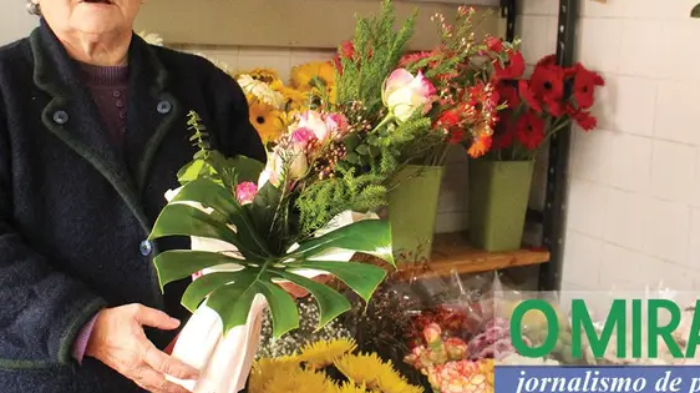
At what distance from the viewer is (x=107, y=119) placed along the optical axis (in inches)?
59.3

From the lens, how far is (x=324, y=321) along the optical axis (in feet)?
3.65

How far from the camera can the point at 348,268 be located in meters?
1.12

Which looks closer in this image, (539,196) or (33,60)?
(33,60)

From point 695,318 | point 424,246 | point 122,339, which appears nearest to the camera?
point 122,339

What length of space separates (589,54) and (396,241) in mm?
751

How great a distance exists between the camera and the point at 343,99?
4.21 ft

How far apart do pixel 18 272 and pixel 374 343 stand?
83cm

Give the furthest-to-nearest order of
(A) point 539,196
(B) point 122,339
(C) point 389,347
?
(A) point 539,196 > (C) point 389,347 > (B) point 122,339

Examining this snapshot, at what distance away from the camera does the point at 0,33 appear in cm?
213

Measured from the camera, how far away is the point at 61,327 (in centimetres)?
130

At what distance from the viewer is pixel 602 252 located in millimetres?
2580

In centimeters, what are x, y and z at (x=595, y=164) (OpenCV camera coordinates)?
(64, -9, 258)

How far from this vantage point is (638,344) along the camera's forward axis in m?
1.63

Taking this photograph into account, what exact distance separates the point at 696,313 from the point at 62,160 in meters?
1.02

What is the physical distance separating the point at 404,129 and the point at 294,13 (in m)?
1.33

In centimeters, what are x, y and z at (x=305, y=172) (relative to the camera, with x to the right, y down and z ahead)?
(-5, -3, 115)

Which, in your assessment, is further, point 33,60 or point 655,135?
point 655,135

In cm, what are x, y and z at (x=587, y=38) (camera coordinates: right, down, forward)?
(62, -41, 256)

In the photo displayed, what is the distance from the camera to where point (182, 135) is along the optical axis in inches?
59.9

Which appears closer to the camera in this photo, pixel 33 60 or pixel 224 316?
pixel 224 316

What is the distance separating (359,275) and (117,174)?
0.49 m

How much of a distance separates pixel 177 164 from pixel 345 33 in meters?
1.10
